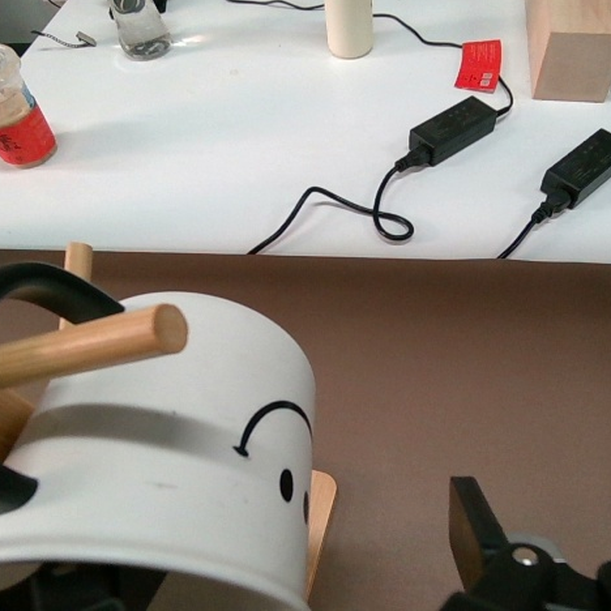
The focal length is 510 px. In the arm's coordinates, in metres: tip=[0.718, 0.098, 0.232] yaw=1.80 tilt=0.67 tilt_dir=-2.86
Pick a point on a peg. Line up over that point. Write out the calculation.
Peg: at (77, 346)
Spot straight below the gripper: (315, 494)
Gap right in the picture ≈ -0.038 m
Gap up in the picture ≈ 0.009 m
Picture right, in the arm's axes = (cos(yaw), sin(yaw)) = (cos(1.80), sin(1.80)) = (-0.227, 0.974)
Picture up, in the arm's axes = (-sin(yaw), cos(yaw)) = (-0.974, -0.227)
Move = gap right × picture right + gap up × picture up = -0.038 × (-0.227, 0.974) + 0.009 × (-0.974, -0.227) = (0.000, -0.039) m
Target = tip + move = (0.718, 0.098) + (0.000, -0.039) = (0.718, 0.059) m
Distance to move = √(0.000² + (-0.039)²) = 0.039 m
Lined up before the move (within 0.02 m)? 0.039 ≥ 0.02, so no
